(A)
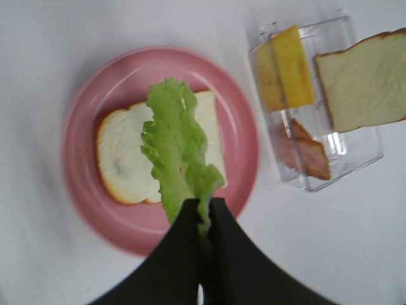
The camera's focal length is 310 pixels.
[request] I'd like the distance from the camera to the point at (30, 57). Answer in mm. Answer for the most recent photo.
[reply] 297 millimeters
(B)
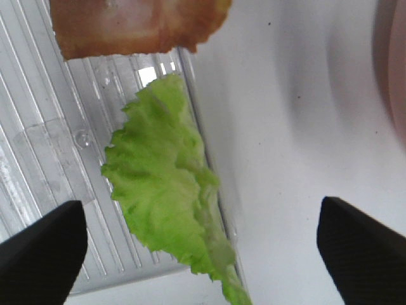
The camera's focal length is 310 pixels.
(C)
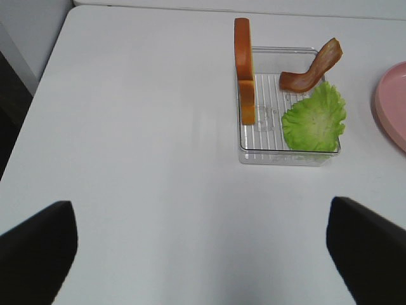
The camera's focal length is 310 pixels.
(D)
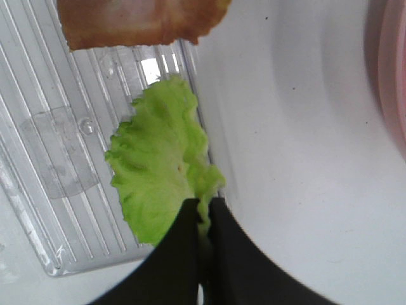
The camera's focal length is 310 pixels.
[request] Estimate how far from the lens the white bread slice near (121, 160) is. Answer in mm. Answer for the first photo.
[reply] 299 millimeters
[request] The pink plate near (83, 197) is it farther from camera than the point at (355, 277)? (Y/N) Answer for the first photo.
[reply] N
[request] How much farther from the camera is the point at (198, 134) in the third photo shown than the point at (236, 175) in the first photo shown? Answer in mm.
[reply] 104 millimeters
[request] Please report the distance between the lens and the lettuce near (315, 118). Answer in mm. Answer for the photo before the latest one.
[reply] 473 millimeters
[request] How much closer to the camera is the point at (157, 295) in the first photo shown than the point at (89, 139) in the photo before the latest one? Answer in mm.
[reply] 401 millimeters
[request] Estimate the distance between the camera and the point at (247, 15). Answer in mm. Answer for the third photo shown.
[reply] 623 millimeters
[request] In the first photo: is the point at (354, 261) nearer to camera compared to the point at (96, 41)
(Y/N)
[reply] N
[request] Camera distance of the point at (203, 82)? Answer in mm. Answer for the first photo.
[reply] 360 millimeters
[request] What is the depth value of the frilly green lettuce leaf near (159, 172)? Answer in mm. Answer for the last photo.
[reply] 162 millimeters
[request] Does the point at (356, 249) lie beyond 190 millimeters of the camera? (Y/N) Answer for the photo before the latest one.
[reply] N
